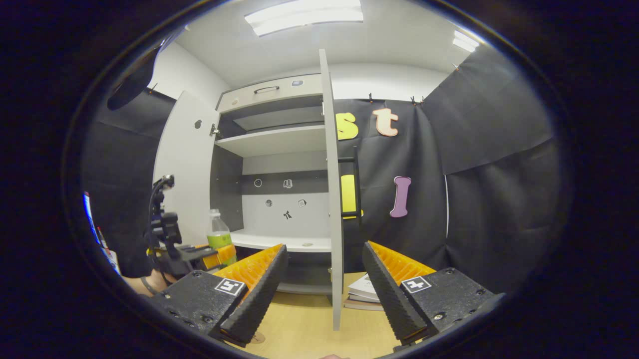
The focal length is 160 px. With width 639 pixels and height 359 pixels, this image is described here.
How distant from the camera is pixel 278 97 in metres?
0.52

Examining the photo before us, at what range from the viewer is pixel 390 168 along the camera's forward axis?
35.99 inches

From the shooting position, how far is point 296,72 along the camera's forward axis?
1599mm

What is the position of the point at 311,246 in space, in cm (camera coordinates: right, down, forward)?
(-3.2, 24.6, 50.8)

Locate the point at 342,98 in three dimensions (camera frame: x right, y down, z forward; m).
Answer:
(0.179, -0.783, 1.122)

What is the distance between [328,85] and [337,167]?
0.18 m

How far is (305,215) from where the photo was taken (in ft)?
2.51

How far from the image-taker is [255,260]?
10.8 centimetres

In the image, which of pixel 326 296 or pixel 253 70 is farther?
pixel 253 70

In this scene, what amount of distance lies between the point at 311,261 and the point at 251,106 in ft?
3.08

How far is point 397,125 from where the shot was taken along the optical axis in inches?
37.20

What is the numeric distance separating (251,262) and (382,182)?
91.8cm

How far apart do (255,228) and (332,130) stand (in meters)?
0.77

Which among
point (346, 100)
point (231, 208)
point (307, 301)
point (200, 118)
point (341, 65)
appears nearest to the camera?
point (200, 118)

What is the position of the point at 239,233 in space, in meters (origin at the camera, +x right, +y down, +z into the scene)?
(-0.399, 0.279, 0.682)

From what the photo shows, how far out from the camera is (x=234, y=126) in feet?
2.24

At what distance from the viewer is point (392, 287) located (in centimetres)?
6.8

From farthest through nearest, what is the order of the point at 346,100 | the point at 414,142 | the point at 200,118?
1. the point at 346,100
2. the point at 414,142
3. the point at 200,118

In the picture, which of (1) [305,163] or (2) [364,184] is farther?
(2) [364,184]

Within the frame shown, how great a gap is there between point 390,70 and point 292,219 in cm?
184.6

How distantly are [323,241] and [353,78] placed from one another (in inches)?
60.89

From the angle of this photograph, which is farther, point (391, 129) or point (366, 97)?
point (366, 97)

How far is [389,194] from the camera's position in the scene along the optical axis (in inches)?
35.63
